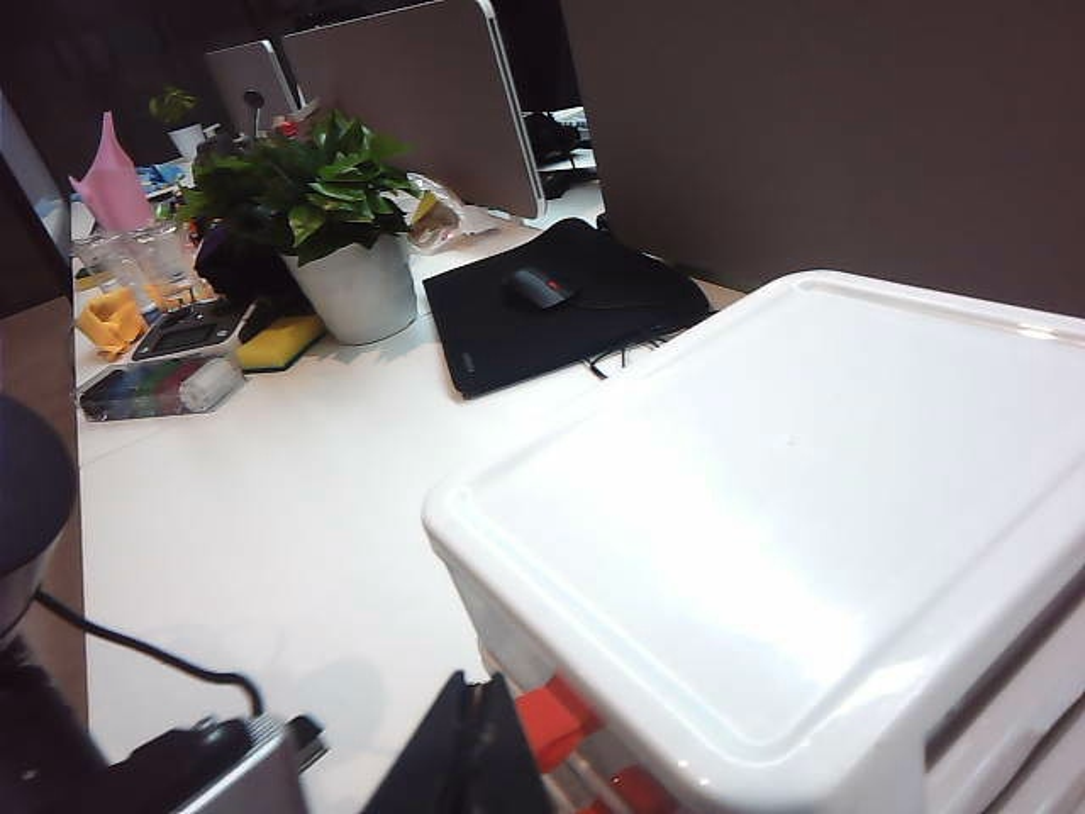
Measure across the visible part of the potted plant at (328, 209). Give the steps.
True size ≈ 19.8 cm
Endpoints: (286, 264), (387, 136)
Size in the image = √((387 - 286)² + (264 - 136)²) = 163 px
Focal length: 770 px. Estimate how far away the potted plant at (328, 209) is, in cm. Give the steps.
Depth = focal length × true size / size in the image = 770 × 19.8 / 163 = 93.5 cm
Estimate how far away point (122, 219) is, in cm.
169.5
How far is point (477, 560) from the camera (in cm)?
18.8
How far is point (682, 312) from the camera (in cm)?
82.9
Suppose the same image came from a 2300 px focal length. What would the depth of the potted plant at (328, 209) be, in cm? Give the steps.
Depth = focal length × true size / size in the image = 2300 × 19.8 / 163 = 279.4 cm
